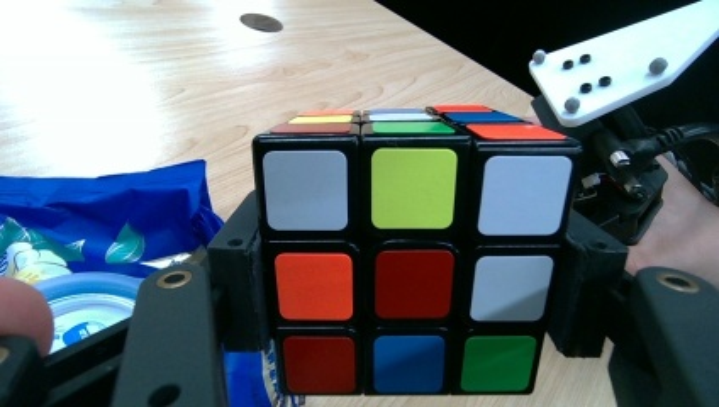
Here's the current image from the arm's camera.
### what is distance of the packet at x=94, y=221 to the camera
(1) 98 millimetres (2) 305 millimetres (3) 173 millimetres (4) 56 millimetres
3

### what is distance of the spot at pixel x=611, y=292 to the camera
(1) 70 millimetres (2) 137 millimetres (3) 267 millimetres (4) 521 millimetres
1

### what is distance of the spot at pixel x=180, y=224 to the camera
(1) 95 millimetres (2) 51 millimetres (3) 179 millimetres
3

### what is distance of the spot at pixel x=290, y=95 to the camera
(1) 52 millimetres (2) 180 millimetres (3) 97 millimetres (4) 334 millimetres
4

### what is distance of the spot at pixel x=389, y=128 to the camera
(1) 75 millimetres (2) 49 millimetres (3) 115 millimetres
1

